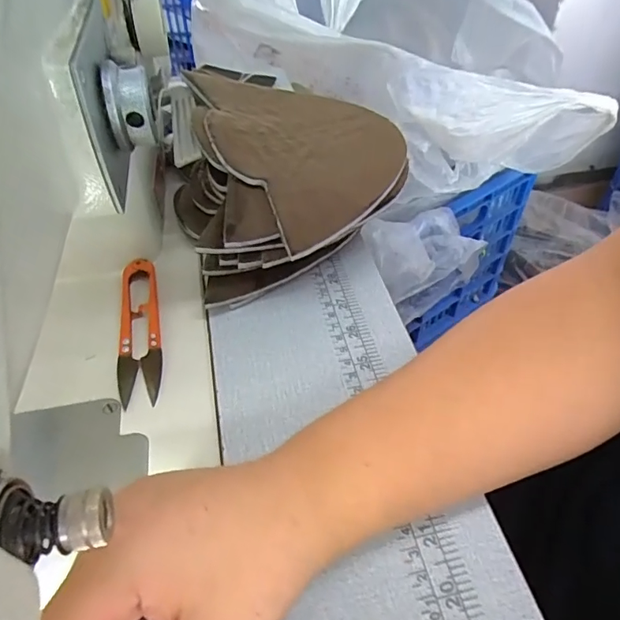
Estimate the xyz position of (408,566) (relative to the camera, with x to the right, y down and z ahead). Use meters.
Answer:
(0.045, 0.116, 0.214)

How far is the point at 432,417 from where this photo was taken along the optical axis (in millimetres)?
199

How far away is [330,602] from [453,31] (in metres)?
0.892

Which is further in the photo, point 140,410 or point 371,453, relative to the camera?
point 140,410

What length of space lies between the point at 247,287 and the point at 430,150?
0.363m

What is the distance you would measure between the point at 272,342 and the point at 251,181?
0.108m

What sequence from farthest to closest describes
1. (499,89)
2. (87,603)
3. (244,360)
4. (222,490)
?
(499,89) → (244,360) → (222,490) → (87,603)

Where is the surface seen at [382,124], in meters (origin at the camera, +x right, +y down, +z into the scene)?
(0.059, -0.151, 0.385)

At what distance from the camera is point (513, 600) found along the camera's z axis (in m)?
0.205

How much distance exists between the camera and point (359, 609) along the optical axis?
203 mm

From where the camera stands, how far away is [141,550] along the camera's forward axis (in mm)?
151

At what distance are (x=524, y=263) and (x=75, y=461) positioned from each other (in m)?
1.029

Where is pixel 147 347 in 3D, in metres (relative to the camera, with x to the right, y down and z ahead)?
(-0.100, 0.023, 0.293)

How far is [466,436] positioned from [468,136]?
1.420ft

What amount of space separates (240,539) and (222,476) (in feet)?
0.094

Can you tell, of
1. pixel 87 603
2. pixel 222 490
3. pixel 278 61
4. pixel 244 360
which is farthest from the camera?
pixel 278 61

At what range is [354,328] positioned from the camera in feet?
1.015

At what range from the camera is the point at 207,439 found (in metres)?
0.256

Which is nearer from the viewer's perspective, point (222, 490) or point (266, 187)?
point (222, 490)

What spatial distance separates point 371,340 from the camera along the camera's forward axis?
303 mm

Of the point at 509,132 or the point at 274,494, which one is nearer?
the point at 274,494

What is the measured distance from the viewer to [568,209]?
121.6cm

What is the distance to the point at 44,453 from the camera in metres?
0.368
